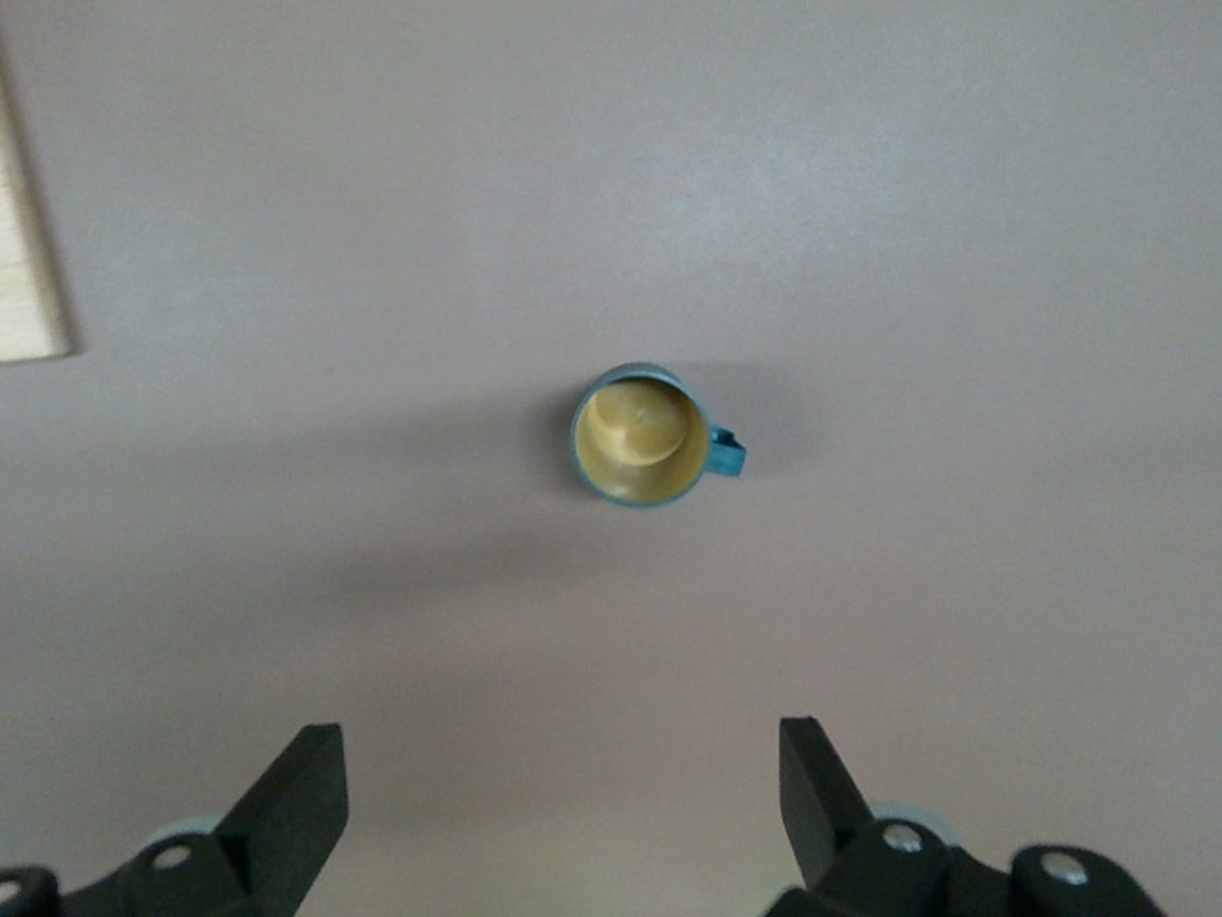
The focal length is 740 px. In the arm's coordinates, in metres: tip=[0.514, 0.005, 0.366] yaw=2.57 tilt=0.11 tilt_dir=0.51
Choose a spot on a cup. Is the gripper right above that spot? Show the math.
Cup: pixel (648, 436)
Going straight down, the gripper lands at: (621, 435)
Offset right in the image: about 0.019 m
Offset up in the image: about -0.001 m
Image right, in the arm's axes = (cos(yaw), sin(yaw)) = (cos(2.57), sin(2.57)) = (-0.841, 0.541)
Image up, in the arm's axes = (-sin(yaw), cos(yaw)) = (-0.541, -0.841)
Move = offset right * image right + offset up * image up = 0.019 * (-0.841, 0.541) + (-0.001) * (-0.541, -0.841) = (-0.015, 0.011) m
New position = tip + move = (0.514, 0.005) + (-0.015, 0.011) = (0.499, 0.016) m
Distance to move = sqrt((-0.015)^2 + 0.011^2) = 0.019 m
Lined up (within 0.02 m)? 0.019 < 0.02, so yes
